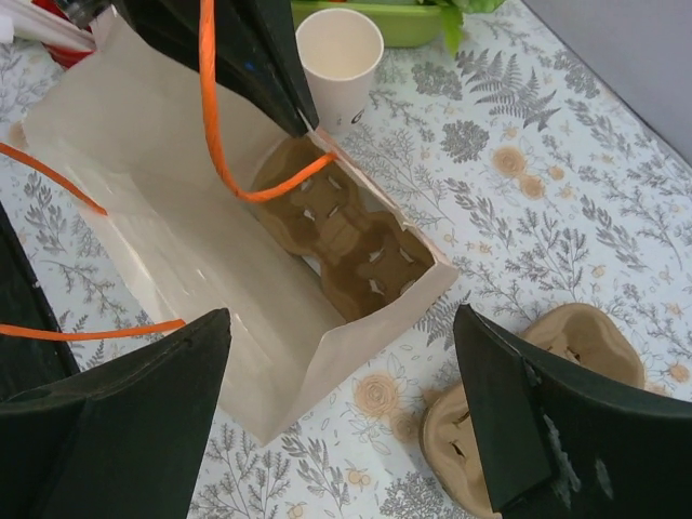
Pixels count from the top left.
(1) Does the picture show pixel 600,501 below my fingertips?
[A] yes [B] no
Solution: A
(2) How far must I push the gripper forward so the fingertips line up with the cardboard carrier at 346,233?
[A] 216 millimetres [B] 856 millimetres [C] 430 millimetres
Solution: A
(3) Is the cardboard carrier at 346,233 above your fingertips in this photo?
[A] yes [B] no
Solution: A
